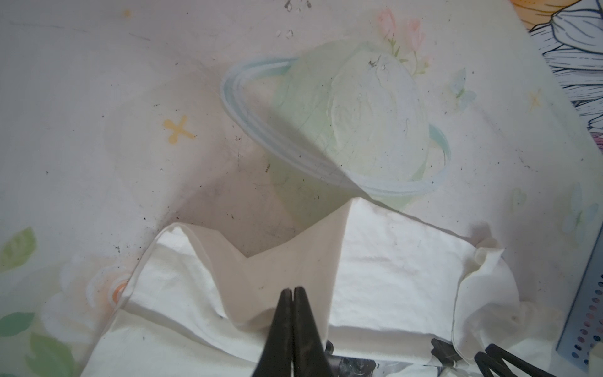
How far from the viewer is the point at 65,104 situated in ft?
0.49

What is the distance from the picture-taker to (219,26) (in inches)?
6.78

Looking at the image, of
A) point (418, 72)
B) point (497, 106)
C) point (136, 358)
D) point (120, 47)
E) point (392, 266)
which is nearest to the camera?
point (120, 47)

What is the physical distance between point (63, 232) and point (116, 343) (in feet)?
0.30

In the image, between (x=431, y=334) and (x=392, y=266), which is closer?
(x=392, y=266)

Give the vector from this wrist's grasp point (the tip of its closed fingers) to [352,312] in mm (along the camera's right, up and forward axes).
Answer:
(69, -92, 153)

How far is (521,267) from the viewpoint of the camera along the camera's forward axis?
1.127 feet

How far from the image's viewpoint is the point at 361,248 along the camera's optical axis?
24.1cm

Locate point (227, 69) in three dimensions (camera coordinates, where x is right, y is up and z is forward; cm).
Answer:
(-5.6, 8.8, 17.8)

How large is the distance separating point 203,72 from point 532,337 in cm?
56.3

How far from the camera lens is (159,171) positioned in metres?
0.17

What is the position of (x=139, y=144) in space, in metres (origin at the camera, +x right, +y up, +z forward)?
(-0.120, 0.027, 0.165)

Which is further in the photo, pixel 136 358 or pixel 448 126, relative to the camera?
pixel 448 126

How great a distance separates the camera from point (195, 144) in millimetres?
177

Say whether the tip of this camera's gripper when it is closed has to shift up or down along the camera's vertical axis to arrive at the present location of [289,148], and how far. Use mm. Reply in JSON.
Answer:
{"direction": "up", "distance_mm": 80}

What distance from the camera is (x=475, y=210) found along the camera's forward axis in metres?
0.29

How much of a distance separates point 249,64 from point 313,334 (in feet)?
0.61

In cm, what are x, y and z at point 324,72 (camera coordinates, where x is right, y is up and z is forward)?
(2.9, 9.8, 20.4)

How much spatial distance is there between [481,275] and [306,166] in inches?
11.87

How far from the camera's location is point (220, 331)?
190 millimetres

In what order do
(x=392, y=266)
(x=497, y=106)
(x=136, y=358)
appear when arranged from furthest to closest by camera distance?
(x=497, y=106)
(x=392, y=266)
(x=136, y=358)

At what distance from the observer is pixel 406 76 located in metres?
0.23

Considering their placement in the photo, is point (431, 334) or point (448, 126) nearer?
point (448, 126)

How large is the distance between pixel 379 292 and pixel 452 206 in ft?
0.47

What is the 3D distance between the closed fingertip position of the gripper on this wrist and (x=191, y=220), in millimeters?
126

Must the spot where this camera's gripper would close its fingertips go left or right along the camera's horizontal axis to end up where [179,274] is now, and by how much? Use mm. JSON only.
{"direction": "left", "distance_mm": 94}

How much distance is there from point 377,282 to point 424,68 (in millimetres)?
238
